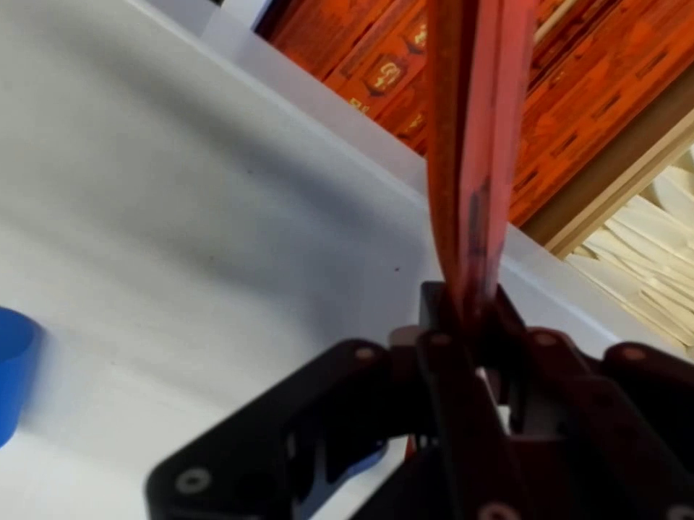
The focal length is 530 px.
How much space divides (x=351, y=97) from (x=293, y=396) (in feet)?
0.62

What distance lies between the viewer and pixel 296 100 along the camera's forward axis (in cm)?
17.1

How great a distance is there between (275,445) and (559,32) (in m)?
0.25

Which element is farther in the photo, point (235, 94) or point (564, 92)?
point (564, 92)

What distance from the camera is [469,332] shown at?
147 millimetres

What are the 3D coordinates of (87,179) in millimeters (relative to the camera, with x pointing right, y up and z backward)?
(-87, 27, -181)

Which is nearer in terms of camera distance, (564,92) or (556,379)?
(556,379)

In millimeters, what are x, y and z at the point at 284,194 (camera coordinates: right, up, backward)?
(-21, 22, -182)

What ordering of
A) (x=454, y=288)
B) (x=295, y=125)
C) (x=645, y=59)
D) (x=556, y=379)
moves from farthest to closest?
1. (x=645, y=59)
2. (x=295, y=125)
3. (x=454, y=288)
4. (x=556, y=379)

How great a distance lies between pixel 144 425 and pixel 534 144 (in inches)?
9.59

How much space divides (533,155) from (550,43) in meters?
0.06

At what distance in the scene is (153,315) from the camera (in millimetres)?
215

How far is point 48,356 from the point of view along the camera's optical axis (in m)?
0.23

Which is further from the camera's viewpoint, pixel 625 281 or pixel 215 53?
pixel 625 281

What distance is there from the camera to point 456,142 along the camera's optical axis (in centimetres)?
12.3

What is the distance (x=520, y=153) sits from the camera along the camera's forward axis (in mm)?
285

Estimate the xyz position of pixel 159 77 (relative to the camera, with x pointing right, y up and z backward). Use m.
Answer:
(-0.056, 0.055, -0.161)

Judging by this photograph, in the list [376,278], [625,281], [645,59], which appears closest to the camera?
[376,278]

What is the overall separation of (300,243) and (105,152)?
71mm

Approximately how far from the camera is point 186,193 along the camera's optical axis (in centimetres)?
18.3

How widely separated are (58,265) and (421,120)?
184mm

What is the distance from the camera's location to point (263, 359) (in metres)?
0.23

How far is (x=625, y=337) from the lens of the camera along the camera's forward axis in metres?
0.23
